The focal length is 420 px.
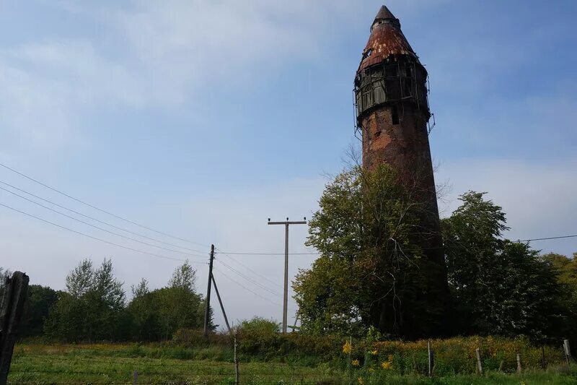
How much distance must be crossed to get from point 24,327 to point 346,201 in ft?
131

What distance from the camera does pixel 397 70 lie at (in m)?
31.4

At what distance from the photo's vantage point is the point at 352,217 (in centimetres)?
2439

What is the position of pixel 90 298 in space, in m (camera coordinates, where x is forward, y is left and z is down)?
(43.50, 20.48, 10.97)

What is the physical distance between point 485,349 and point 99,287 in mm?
40150

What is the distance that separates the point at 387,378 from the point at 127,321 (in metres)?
42.7

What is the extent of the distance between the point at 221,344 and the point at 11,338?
2146 cm

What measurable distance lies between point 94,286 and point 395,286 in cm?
3454

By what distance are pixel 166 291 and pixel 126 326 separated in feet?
18.4

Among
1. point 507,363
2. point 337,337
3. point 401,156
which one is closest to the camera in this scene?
point 507,363

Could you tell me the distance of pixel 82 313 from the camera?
42.3m

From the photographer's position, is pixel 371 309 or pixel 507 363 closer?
pixel 507 363

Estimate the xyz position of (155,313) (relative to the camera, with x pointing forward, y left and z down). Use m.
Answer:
(49.88, 15.78, 14.37)

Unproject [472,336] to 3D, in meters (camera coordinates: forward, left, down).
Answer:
(21.77, -9.54, 7.43)

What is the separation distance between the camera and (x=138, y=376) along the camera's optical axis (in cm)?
1245

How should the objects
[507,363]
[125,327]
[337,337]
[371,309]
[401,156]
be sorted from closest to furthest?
[507,363]
[337,337]
[371,309]
[401,156]
[125,327]

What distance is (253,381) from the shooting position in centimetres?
1091

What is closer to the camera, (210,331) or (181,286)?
(210,331)

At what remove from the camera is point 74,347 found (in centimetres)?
2581

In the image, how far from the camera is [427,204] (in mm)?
28109

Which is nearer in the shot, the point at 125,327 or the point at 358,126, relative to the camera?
the point at 358,126

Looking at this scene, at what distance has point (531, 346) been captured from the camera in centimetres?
2033

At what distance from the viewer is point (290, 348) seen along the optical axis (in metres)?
21.5
